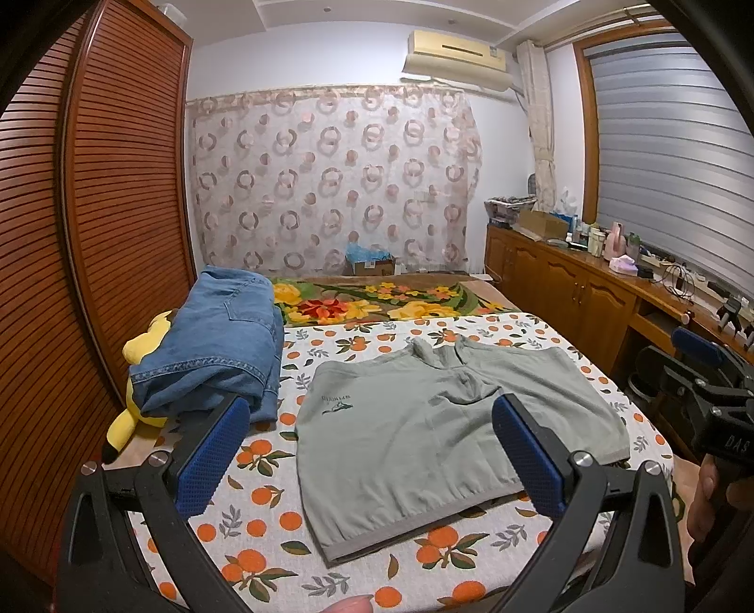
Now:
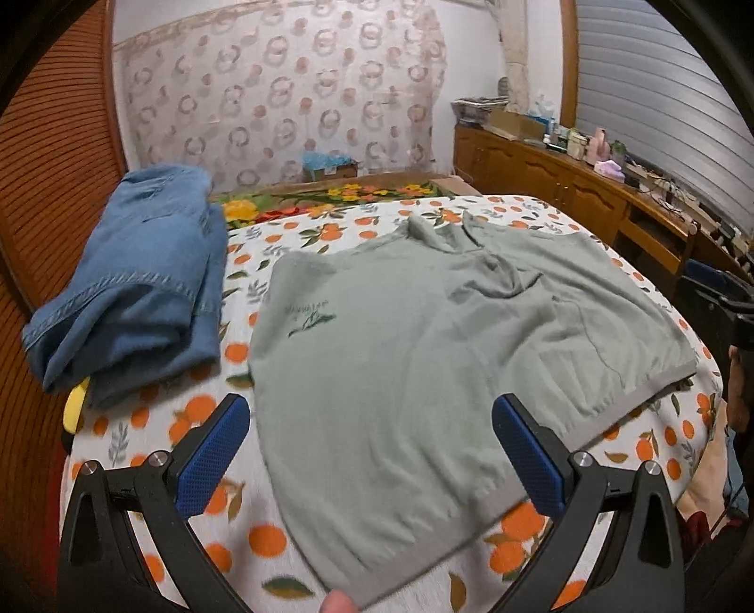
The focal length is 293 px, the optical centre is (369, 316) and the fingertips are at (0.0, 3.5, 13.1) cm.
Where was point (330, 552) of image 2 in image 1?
[327, 529]
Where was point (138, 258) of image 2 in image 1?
[233, 350]
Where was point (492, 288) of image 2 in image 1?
[459, 397]
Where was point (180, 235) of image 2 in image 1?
[259, 340]
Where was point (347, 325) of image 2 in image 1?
[359, 412]
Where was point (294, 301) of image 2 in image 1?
[328, 393]
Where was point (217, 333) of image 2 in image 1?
[276, 404]
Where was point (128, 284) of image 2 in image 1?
[227, 366]
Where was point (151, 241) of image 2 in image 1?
[239, 339]
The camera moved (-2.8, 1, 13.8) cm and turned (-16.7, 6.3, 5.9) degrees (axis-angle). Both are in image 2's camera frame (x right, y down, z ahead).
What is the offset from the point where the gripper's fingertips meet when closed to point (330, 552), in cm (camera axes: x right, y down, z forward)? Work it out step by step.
Same point in image 1: (327, 529)
Lens distortion: too large to triangulate
Depth ≈ 10.4 cm
Right of the camera ≈ -1.9 cm
Down from the camera ≈ 11.1 cm
From the fingertips = (right, down, depth) - fingertips = (-1.9, 11.1, 10.4) - (0.0, 3.5, 13.1) = (-1.9, 7.6, -2.7) cm
Between the fingers? no
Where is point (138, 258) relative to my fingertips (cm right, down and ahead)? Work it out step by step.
Same point in image 1: (233, 350)
Lens distortion: too large to triangulate
Depth ≈ 15.6 cm
Right of the camera ≈ -16.4 cm
Down from the camera ≈ -4.2 cm
From the fingertips = (right, down, depth) - fingertips = (-16.4, -4.2, 15.6) - (0.0, 3.5, 13.1) = (-16.4, -7.7, 2.5) cm
Between the fingers? no
